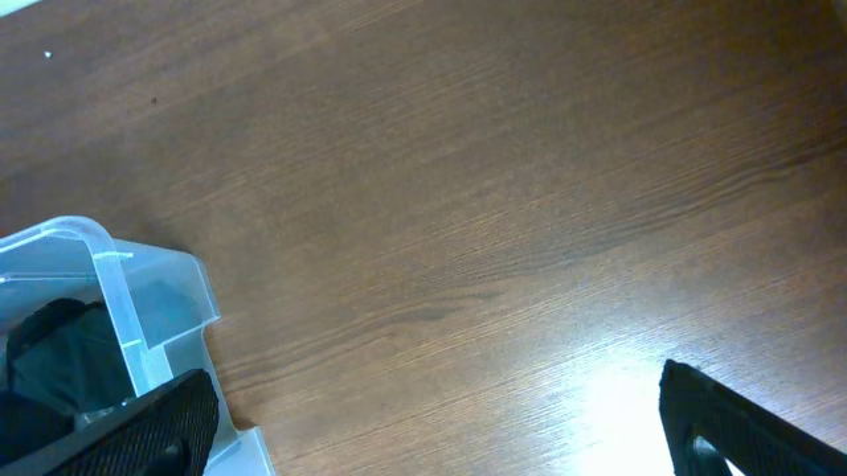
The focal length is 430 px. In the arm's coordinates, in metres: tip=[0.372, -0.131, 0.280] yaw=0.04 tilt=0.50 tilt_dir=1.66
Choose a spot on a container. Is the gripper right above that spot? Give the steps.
Container: pixel (62, 258)
Where the gripper would land: (429, 298)
Error right in the picture: about -0.253 m
Error up in the picture: about 0.032 m
Picture right, in the arm's axes = (cos(yaw), sin(yaw)) = (cos(0.04), sin(0.04)) = (0.999, 0.040)
Picture up, in the arm's axes = (-sin(yaw), cos(yaw)) = (-0.040, 0.999)
Move = error right * picture right + error up * picture up = -0.253 * (0.999, 0.040) + 0.032 * (-0.040, 0.999) = (-0.254, 0.022) m
New position = tip + move = (0.372, -0.131) + (-0.254, 0.022) = (0.118, -0.109) m
Distance to move = sqrt((-0.254)^2 + 0.022^2) = 0.255 m
Lined up (within 0.02 m)? 0.255 >= 0.02, so no
